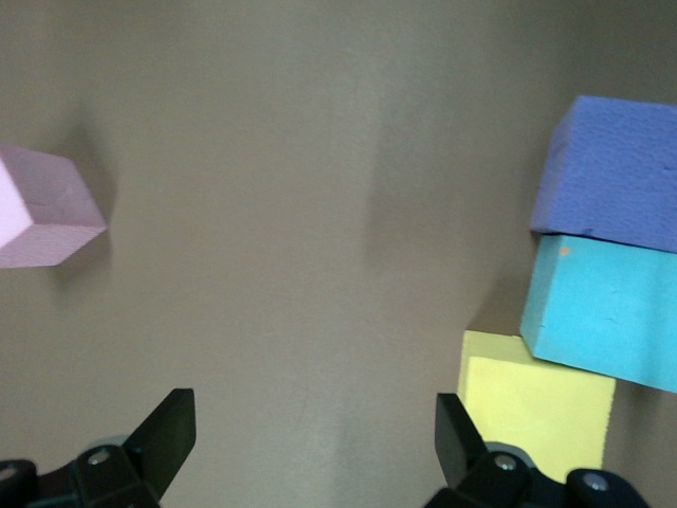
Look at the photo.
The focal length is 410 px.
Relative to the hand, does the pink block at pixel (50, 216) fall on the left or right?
left
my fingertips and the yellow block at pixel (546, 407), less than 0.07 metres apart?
no
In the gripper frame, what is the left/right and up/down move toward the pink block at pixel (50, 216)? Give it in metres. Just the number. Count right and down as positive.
[-0.186, -0.081]
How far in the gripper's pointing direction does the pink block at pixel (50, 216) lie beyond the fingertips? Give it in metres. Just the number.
0.116
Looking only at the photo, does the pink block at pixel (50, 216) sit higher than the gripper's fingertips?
yes
